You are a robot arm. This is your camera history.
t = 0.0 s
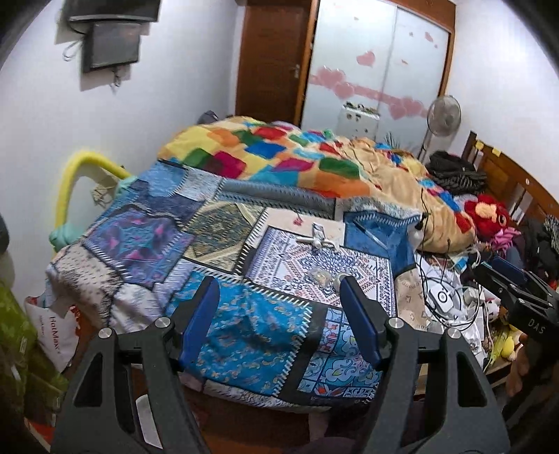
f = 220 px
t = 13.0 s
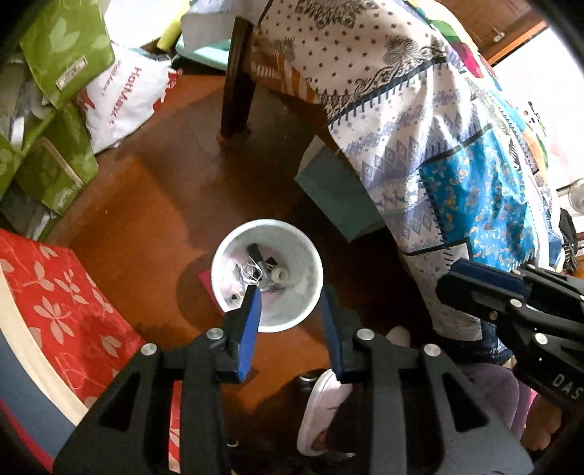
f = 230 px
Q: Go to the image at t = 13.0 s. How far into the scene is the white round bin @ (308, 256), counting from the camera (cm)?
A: 39.3 centimeters
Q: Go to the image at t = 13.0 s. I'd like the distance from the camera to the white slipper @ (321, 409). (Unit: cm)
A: 38.9 centimeters
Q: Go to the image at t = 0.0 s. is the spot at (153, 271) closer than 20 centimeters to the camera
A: no
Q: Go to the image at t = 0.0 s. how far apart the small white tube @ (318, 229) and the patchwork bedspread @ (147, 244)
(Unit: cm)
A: 40.3 centimeters
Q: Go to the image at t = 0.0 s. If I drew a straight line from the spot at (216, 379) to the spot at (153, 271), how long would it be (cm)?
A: 24.6 centimeters
